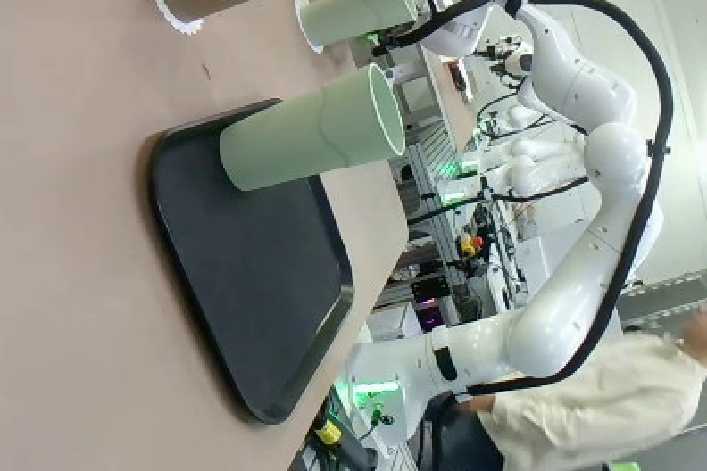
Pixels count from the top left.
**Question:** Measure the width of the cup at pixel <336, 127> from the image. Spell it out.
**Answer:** seven centimetres

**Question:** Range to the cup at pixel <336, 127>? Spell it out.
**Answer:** fifty-four centimetres

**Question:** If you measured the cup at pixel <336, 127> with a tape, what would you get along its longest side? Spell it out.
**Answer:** seventeen centimetres

